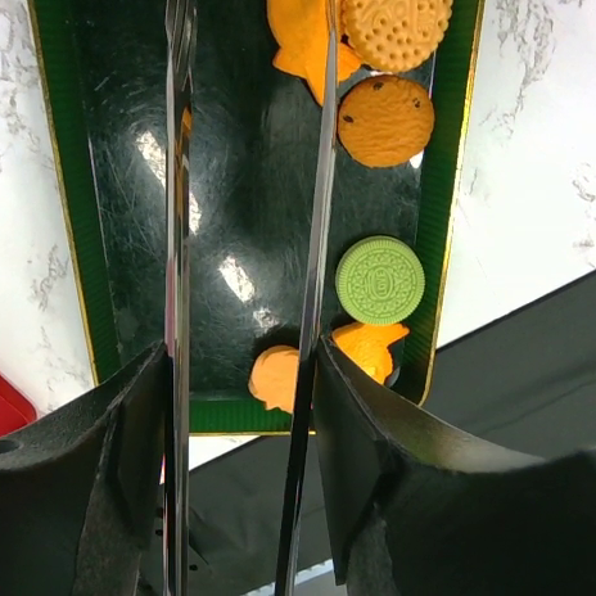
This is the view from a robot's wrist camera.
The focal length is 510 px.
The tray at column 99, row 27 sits 6.5 inches from the gripper's fingertips.
